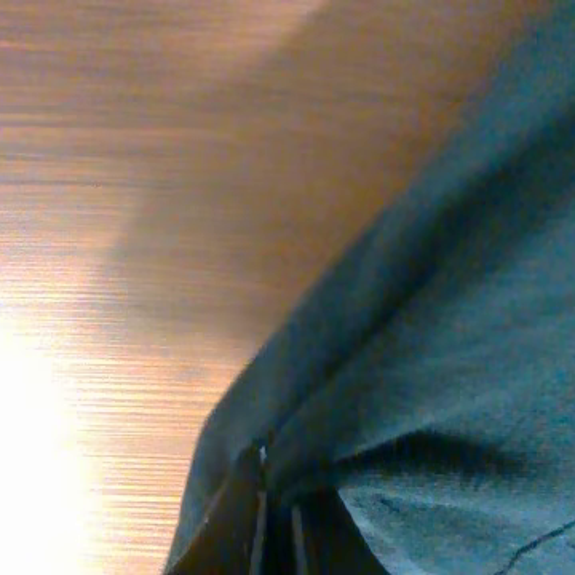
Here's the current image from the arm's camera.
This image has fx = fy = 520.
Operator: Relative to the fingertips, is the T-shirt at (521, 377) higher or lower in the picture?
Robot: Higher.
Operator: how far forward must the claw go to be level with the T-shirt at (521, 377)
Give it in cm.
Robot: Approximately 4.9 centimetres.
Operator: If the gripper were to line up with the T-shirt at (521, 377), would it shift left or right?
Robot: Right.
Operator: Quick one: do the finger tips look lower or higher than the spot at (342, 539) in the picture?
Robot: Higher.
